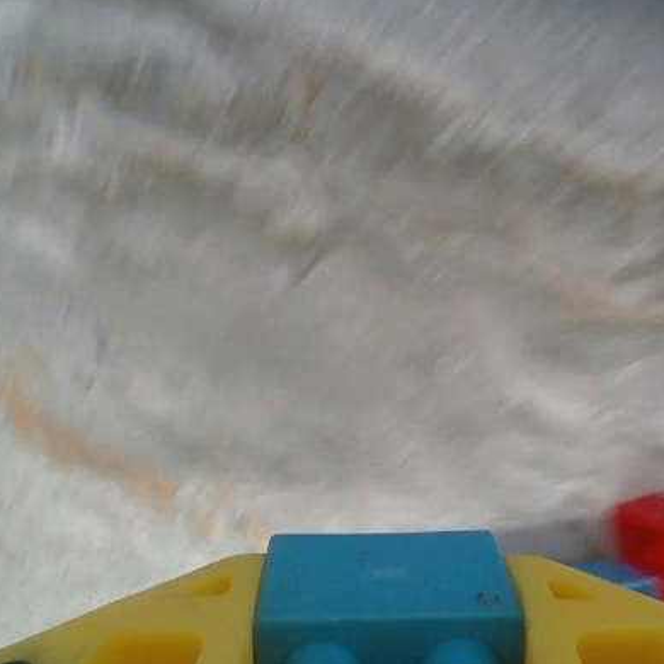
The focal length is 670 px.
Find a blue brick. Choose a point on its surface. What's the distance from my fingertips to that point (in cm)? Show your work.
Where the fingertips would meet: at (387, 598), depth: about 9.3 cm
Blue brick: at (390, 634), depth: about 6.6 cm
Forward = object depth - fingertip depth = 6.6 - 9.3 = -2.7 cm
Right of the fingertips: about 0.0 cm
Down from the fingertips: about -0.7 cm
Total distance = sqrt(forward^2 + right^2 + down^2) = sqrt((-2.7)^2 + 0.0^2 + (-0.7)^2) = 2.8 cm
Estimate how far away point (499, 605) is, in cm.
6.9
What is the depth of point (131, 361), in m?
0.182
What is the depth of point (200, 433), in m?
0.185
